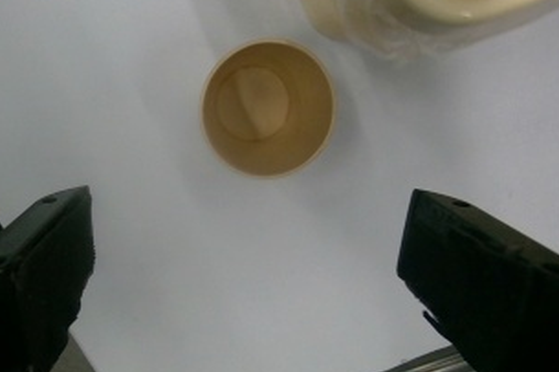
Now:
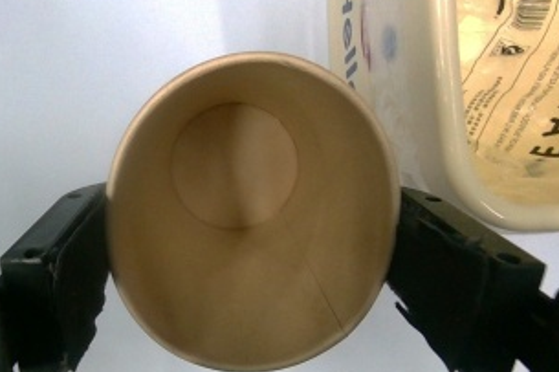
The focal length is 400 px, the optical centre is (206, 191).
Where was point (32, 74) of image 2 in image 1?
[13, 62]
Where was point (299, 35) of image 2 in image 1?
out of view
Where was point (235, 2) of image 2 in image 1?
out of view
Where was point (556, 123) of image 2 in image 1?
out of view
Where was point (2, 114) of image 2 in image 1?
[1, 109]
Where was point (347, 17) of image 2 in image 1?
out of view
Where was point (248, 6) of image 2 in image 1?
out of view
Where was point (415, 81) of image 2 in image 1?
out of view
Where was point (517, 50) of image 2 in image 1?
out of view
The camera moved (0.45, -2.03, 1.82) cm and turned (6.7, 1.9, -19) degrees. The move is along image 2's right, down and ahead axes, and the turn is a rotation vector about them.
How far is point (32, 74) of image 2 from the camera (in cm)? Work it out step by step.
In image 1: (13, 62)
Lens distortion: small
Without the rotation = (13, 62) rotated by (-6.7, -1.9, 19) degrees = (49, 54)
Disparity in y = 54 - 74 = -20 px
Pixels from centre = 54 - 191 = -137 px
Depth = (focal length · move down - pixels from centre · move ahead) / disparity = (400 · (-2.03) - (-137) · 1.82) / (-20) = (-812 - (-249.34)) / (-20) = -562.66 / (-20) = 28.1 cm
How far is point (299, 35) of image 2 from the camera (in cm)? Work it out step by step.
In image 1: out of view, so can't triangulate
Depth by eye ≈ 26.0 cm
